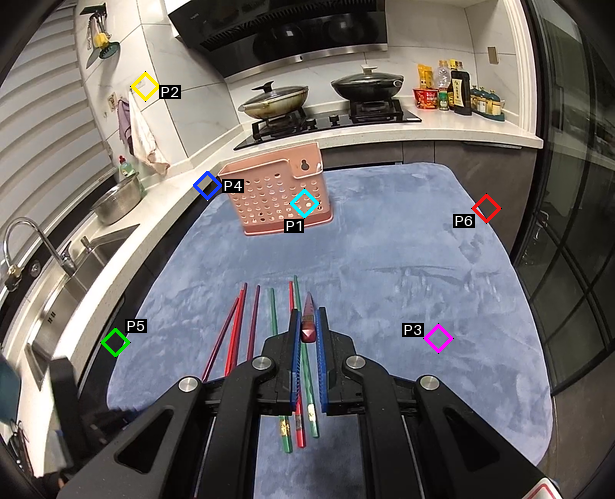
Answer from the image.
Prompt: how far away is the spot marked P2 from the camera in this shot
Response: about 0.587 m

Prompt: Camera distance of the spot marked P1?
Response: about 0.425 m

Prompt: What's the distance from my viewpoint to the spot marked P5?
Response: about 0.371 m

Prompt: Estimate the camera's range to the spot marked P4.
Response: about 0.761 m

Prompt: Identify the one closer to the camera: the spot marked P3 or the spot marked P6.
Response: the spot marked P3

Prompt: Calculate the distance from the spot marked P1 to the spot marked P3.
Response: about 0.313 m

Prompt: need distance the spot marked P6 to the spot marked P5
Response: about 1.307 m

